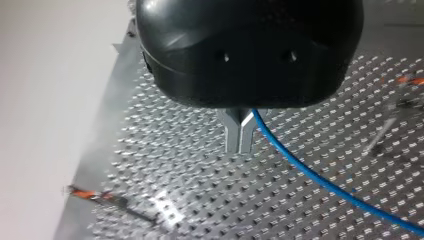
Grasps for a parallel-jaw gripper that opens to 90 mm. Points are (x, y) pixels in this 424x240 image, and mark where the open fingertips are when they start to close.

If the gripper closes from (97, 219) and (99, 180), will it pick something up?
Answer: Yes

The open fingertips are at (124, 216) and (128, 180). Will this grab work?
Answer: No

